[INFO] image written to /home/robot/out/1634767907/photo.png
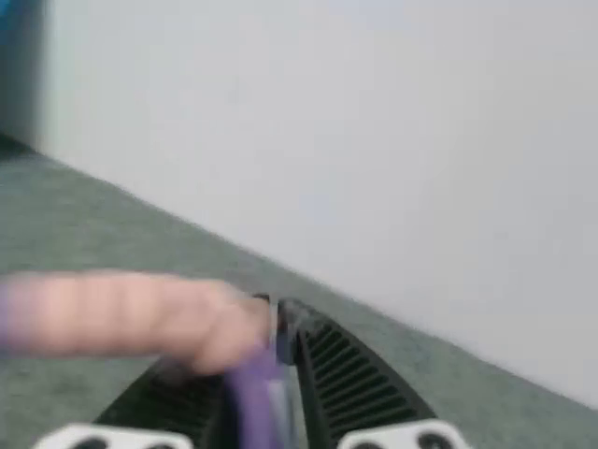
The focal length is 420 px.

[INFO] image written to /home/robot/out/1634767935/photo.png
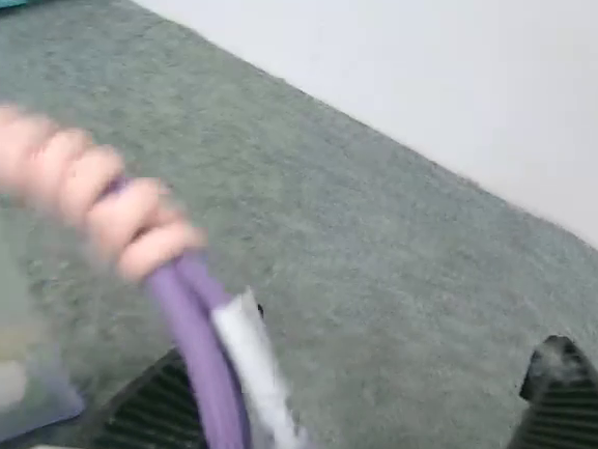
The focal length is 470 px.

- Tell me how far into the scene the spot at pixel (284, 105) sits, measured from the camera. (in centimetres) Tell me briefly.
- Around 45.3 cm.
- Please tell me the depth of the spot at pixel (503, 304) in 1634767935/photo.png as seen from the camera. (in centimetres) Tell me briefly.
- Approximately 36.3 cm.
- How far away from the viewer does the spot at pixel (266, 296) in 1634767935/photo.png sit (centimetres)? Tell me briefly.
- Somewhere near 31.8 cm.
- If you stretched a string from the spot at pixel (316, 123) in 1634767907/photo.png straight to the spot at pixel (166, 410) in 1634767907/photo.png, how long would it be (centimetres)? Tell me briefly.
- About 32.8 cm apart.
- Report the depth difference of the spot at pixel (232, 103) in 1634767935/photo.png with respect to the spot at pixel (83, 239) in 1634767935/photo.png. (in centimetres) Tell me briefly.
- 12.4 cm.
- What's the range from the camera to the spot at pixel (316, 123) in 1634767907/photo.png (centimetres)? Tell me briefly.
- 38.3 cm or so.
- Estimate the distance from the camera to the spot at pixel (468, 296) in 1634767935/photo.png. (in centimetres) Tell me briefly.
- Approximately 36.0 cm.
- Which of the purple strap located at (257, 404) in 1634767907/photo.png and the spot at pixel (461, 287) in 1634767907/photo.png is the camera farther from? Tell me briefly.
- The more distant is the spot at pixel (461, 287) in 1634767907/photo.png.
